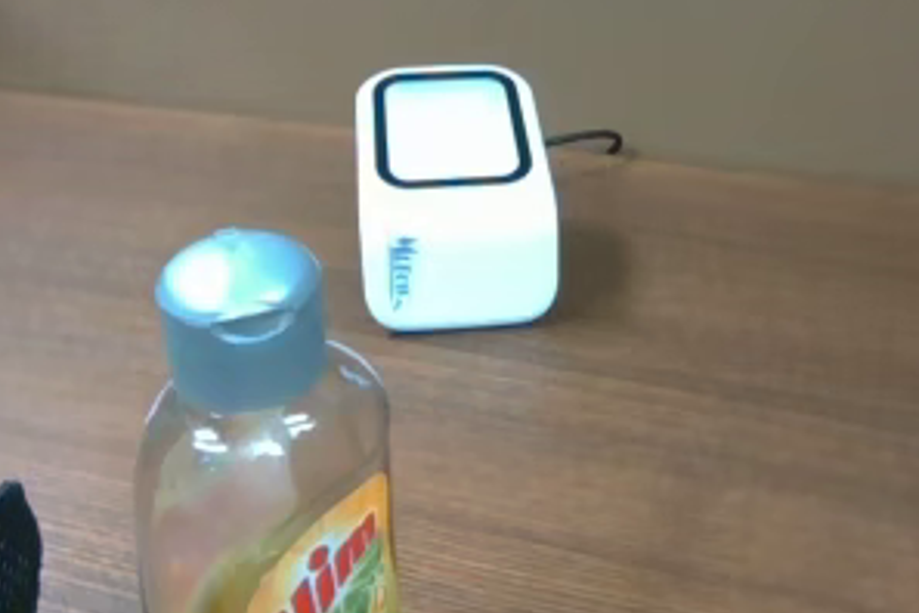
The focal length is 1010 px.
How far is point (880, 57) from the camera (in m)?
0.58
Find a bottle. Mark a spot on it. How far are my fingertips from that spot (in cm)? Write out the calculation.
Where the fingertips would meet: at (520, 546), depth ≈ 9.5 cm
Bottle: at (261, 475), depth ≈ 19.8 cm
Ahead = object depth - fingertip depth = 19.8 - 9.5 = 10.3 cm
Right of the fingertips ≈ -5.1 cm
Down from the fingertips ≈ 2.4 cm
Total distance = √(ahead² + right² + down²) = √(10.3² + (-5.1)² + 2.4²) = 11.7 cm
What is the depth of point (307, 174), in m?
0.62
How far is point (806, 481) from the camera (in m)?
0.38
